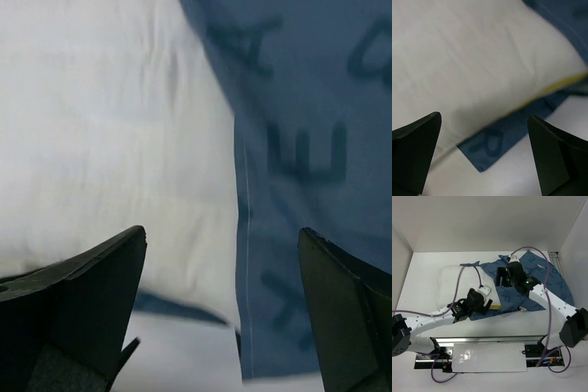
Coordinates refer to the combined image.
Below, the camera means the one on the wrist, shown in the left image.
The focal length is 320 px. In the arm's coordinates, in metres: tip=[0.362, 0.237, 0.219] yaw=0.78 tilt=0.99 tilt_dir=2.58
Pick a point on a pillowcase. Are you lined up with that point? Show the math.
Pillowcase: at (349, 163)
Spot straight below the gripper: (277, 231)
Error right in the image ≈ 0.058 m
Error up in the image ≈ 0.055 m
Image right, in the arm's axes = (cos(yaw), sin(yaw)) = (cos(0.78), sin(0.78)) = (0.711, 0.703)
Image up, in the arm's axes = (-sin(yaw), cos(yaw)) = (-0.703, 0.711)
Move = error right × image right + error up × image up = 0.058 × (0.711, 0.703) + 0.055 × (-0.703, 0.711) = (0.003, 0.080) m
Target = tip + move = (0.362, 0.237) + (0.003, 0.080) = (0.365, 0.317) m
Length of the move = √(0.003² + 0.080²) = 0.080 m
Lined up (within 0.02 m)? 0.080 ≥ 0.02, so no
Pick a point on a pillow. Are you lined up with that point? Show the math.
Pillow: at (87, 139)
Spot straight below the gripper: (277, 231)
Error right in the image ≈ -0.195 m
Error up in the image ≈ 0.092 m
Image right, in the arm's axes = (cos(yaw), sin(yaw)) = (cos(0.78), sin(0.78)) = (0.711, 0.703)
Image up, in the arm's axes = (-sin(yaw), cos(yaw)) = (-0.703, 0.711)
Move = error right × image right + error up × image up = -0.195 × (0.711, 0.703) + 0.092 × (-0.703, 0.711) = (-0.203, -0.072) m
Target = tip + move = (0.362, 0.237) + (-0.203, -0.072) = (0.159, 0.165) m
Length of the move = √((-0.203)² + (-0.072)²) = 0.215 m
Lined up (within 0.02 m)? 0.215 ≥ 0.02, so no
